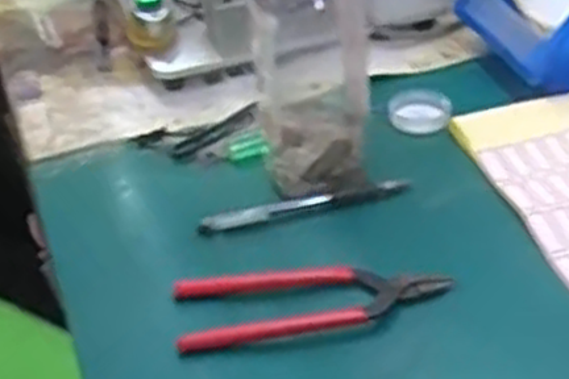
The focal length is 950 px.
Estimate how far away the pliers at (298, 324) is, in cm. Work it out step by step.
Opposite edges: (181, 302), (423, 275)
Physical size across the view ≈ 12.8 cm
Apparent size = √((423 − 181)² + (302 − 275)²) = 244 px
Distance = focal length × physical size ÷ apparent size = 950 × 12.8 ÷ 244 = 49.8 cm
